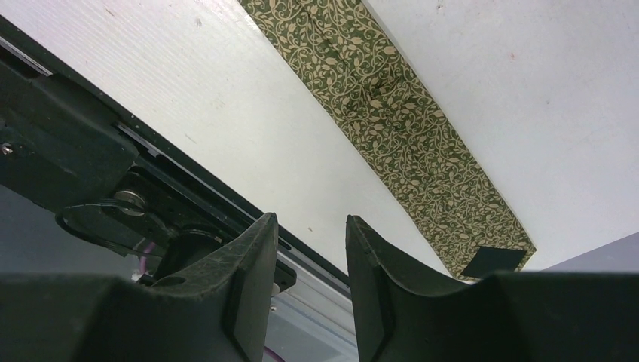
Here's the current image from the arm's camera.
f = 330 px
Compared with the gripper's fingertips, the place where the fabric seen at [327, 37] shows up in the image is higher.
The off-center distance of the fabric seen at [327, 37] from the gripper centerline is 1 cm right.
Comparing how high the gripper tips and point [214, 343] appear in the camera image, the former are higher.
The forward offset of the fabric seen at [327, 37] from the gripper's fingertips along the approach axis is 12 cm.
